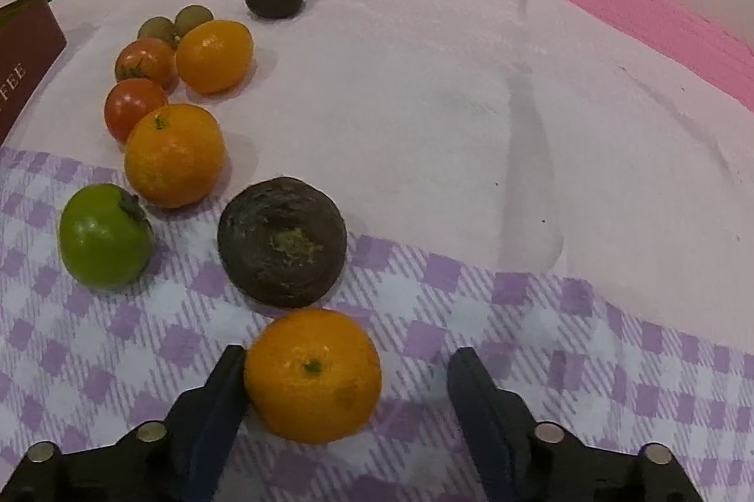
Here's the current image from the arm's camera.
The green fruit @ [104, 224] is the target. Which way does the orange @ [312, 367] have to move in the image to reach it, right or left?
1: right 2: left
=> 2
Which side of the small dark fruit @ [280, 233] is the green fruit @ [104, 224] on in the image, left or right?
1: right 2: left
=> 2
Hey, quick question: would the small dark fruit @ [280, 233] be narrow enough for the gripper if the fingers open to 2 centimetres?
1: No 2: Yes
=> 1
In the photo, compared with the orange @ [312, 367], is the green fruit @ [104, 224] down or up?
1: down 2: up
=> 2
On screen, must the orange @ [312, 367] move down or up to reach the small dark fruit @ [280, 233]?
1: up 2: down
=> 1
